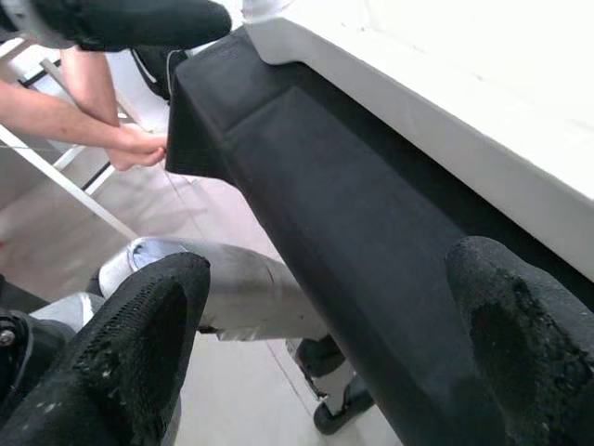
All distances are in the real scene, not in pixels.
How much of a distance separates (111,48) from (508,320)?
0.192 metres

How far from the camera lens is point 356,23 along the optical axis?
248mm

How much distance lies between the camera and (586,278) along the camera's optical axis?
5.21 inches

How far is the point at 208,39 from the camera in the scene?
0.191 m

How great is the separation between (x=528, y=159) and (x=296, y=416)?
921mm

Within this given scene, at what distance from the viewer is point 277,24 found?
0.245m

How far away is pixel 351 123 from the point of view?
0.750ft

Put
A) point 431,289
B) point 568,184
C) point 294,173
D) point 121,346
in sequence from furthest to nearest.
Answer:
point 294,173 → point 431,289 → point 568,184 → point 121,346

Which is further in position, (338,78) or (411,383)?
(338,78)

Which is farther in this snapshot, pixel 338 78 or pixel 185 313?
pixel 338 78

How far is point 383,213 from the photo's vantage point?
0.608ft

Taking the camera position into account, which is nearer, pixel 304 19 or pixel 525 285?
pixel 525 285

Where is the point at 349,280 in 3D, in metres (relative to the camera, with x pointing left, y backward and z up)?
(-0.025, -0.182, -0.030)

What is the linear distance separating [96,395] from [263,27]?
0.802 ft

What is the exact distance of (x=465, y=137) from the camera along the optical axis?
0.472ft

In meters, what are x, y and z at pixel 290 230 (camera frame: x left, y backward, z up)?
(0.004, -0.215, -0.007)

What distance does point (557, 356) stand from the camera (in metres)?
0.060

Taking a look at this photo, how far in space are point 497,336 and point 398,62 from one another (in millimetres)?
135

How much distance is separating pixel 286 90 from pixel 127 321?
233 millimetres

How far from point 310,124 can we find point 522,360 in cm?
19.7

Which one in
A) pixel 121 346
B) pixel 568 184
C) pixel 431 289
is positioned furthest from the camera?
pixel 431 289

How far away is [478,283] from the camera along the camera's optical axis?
83 millimetres

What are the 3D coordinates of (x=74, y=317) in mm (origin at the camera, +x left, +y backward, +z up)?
(139, -233, -62)
